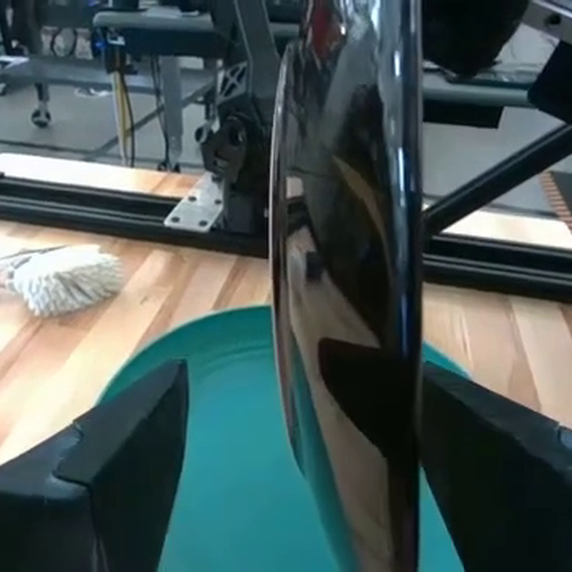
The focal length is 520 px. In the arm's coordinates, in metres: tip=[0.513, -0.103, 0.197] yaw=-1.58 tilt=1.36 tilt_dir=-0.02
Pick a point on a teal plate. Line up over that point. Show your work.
Teal plate: pixel (245, 525)
Going straight down, the gripper lands at: (300, 380)
Gap right in the picture ≈ -0.001 m
Gap up in the picture ≈ 0.087 m (measured in the arm's xy plane; from this camera angle, the point appears below the landing spot)
Picture right, in the arm's axes = (cos(yaw), sin(yaw)) = (cos(-1.58), sin(-1.58)) = (-0.009, -1.000)
Picture up, in the arm's axes = (-sin(yaw), cos(yaw)) = (1.000, -0.009)
Move = gap right × picture right + gap up × picture up = -0.001 × (-0.009, -1.000) + 0.087 × (1.000, -0.009) = (0.087, 0.000) m
New position = tip + move = (0.513, -0.103) + (0.087, 0.000) = (0.600, -0.103) m
Length of the move = √(0.087² + 0.000²) = 0.087 m
Already lined up (within 0.02 m)? 0.087 ≥ 0.02, so no
